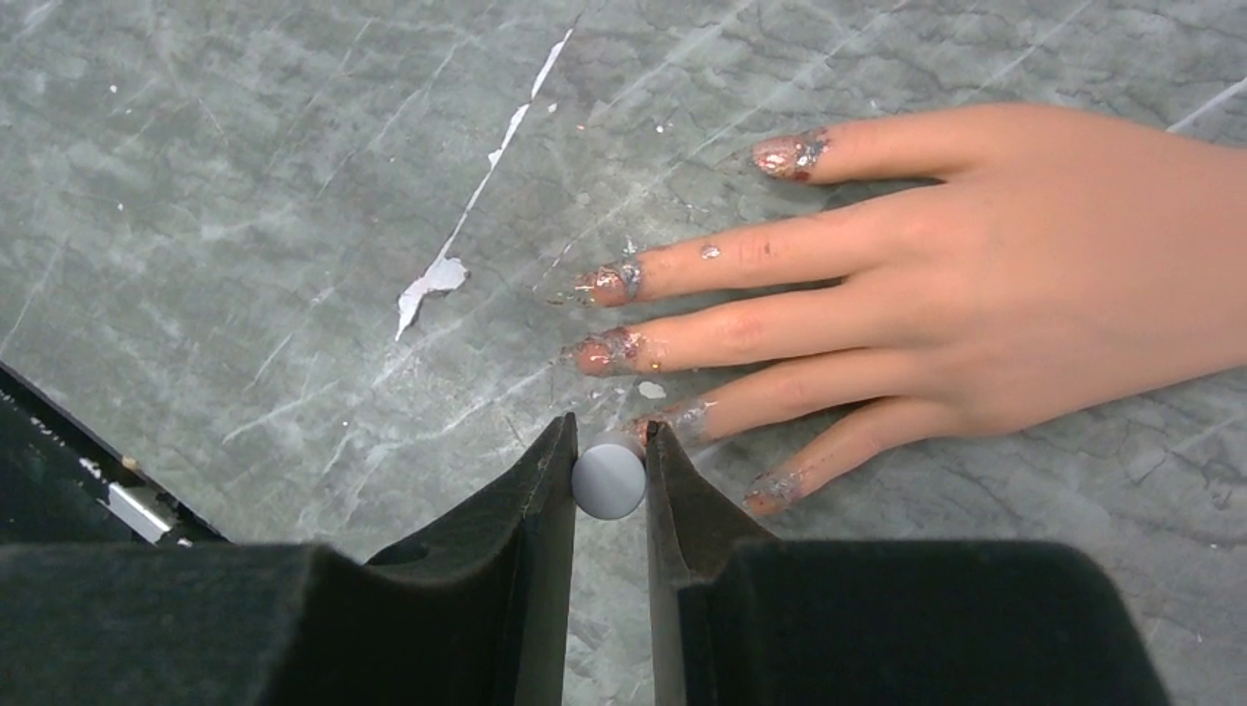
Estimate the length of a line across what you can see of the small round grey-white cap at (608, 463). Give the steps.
True size: about 1.8 cm
Opposite edges: (608, 433), (608, 519)
Size in the image = 519 - 433 = 86 px
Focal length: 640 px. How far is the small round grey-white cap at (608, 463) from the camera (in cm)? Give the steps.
Depth = focal length * true size / size in the image = 640 * 1.8 / 86 = 13.4 cm
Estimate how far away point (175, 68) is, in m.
0.234
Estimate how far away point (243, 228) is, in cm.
23.0
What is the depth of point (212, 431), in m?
0.235
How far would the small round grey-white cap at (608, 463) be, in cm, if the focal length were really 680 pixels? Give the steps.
Depth = focal length * true size / size in the image = 680 * 1.8 / 86 = 14.2 cm
